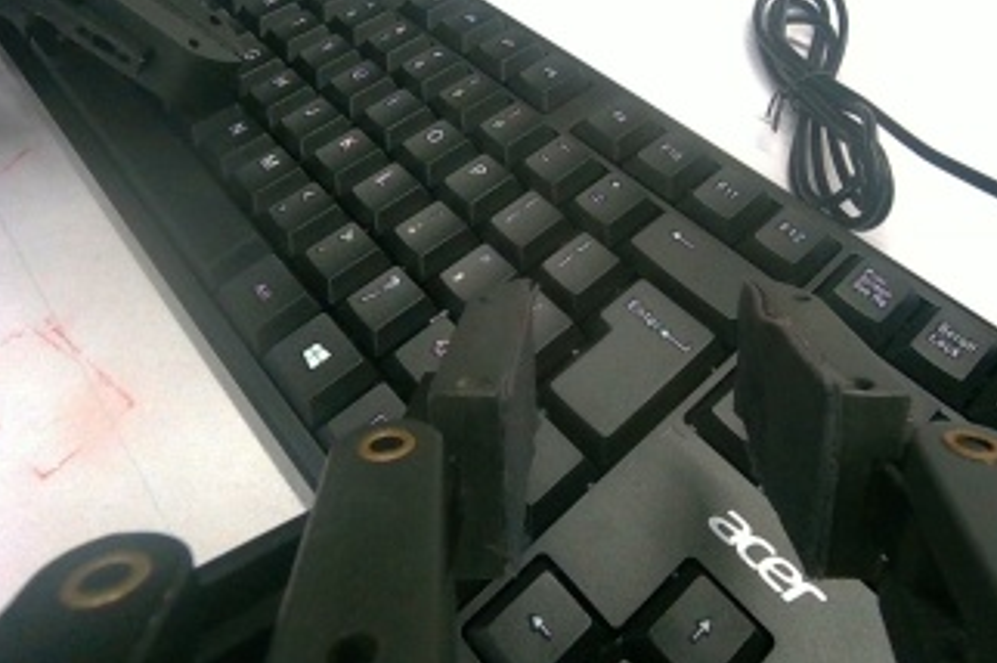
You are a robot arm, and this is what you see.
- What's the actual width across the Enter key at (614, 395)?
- 20 mm
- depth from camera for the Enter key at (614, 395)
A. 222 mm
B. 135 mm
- B. 135 mm
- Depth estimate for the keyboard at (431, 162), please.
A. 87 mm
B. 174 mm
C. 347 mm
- B. 174 mm
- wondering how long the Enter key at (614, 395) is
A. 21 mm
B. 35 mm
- B. 35 mm
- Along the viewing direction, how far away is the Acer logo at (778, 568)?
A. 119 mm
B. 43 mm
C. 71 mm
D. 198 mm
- A. 119 mm
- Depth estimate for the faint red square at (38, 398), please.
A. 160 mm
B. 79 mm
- A. 160 mm
